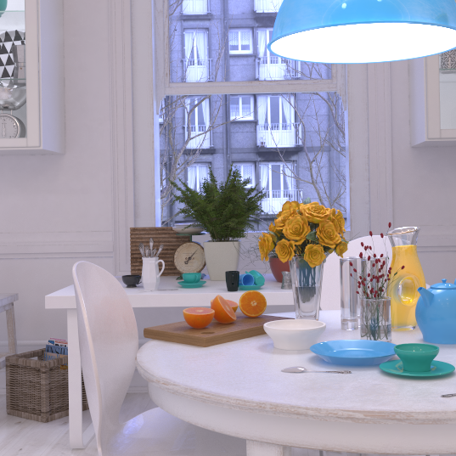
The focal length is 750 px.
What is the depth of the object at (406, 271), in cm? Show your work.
Edges: (405, 226), (405, 329)
Physical span ≈ 27.1 cm
Apparent span = 329 − 226 = 103 px
Depth = focal length × physical span ÷ apparent span = 750 × 27.1 ÷ 103 = 197.3 cm
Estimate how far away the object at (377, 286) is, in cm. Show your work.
Edges: (380, 233), (376, 340)
Physical span ≈ 25.5 cm
Apparent span = √((380 − 376)² + (340 − 233)²) = 107 px
Depth = focal length × physical span ÷ apparent span = 750 × 25.5 ÷ 107 = 178.7 cm
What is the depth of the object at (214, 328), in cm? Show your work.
Edges: (143, 334), (284, 318)
Physical span ≈ 37.4 cm
Apparent span = √((284 − 143)² + (334 − 318)²) = 142 px
Depth = focal length × physical span ÷ apparent span = 750 × 37.4 ÷ 142 = 197.5 cm
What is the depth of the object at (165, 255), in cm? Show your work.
Edges: (129, 241), (190, 241)
Physical span ≈ 29.4 cm
Apparent span = 190 − 129 = 61 px
Depth = focal length × physical span ÷ apparent span = 750 × 29.4 ÷ 61 = 361.5 cm
